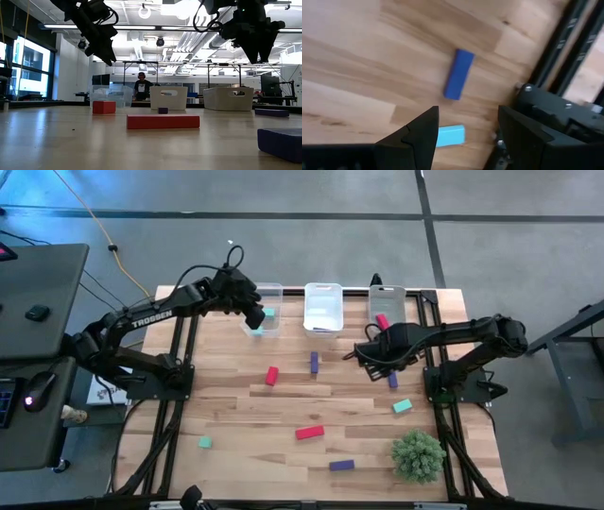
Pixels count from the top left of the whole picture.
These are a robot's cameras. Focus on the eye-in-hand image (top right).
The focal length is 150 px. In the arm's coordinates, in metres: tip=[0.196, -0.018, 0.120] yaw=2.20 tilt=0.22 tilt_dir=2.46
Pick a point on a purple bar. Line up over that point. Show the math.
Purple bar: pixel (458, 74)
Spot straight below the gripper: (444, 71)
Error right in the picture ≈ 0.021 m
Error up in the picture ≈ -0.003 m
Picture right, in the arm's axes = (cos(yaw), sin(yaw)) = (cos(2.20), sin(2.20)) = (-0.589, 0.808)
Picture up, in the arm's axes = (-sin(yaw), cos(yaw)) = (-0.808, -0.589)
Move = error right × picture right + error up × picture up = 0.021 × (-0.589, 0.808) + (-0.003) × (-0.808, -0.589) = (-0.010, 0.019) m
New position = tip + move = (0.196, -0.018) + (-0.010, 0.019) = (0.186, 0.001) m
Distance to move = √((-0.010)² + 0.019²) = 0.021 m
Lined up to begin with (within 0.02 m)? 0.021 ≥ 0.02, so no
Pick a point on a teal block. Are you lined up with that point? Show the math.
Teal block: pixel (450, 135)
Spot straight below the gripper: (444, 71)
Error right in the picture ≈ 0.008 m
Error up in the picture ≈ -0.110 m
Picture right, in the arm's axes = (cos(yaw), sin(yaw)) = (cos(2.20), sin(2.20)) = (-0.589, 0.808)
Picture up, in the arm's axes = (-sin(yaw), cos(yaw)) = (-0.808, -0.589)
Move = error right × picture right + error up × picture up = 0.008 × (-0.589, 0.808) + (-0.110) × (-0.808, -0.589) = (0.084, 0.071) m
New position = tip + move = (0.196, -0.018) + (0.084, 0.071) = (0.280, 0.053) m
Distance to move = √(0.084² + 0.071²) = 0.110 m
Lined up (within 0.02 m)? 0.110 ≥ 0.02, so no
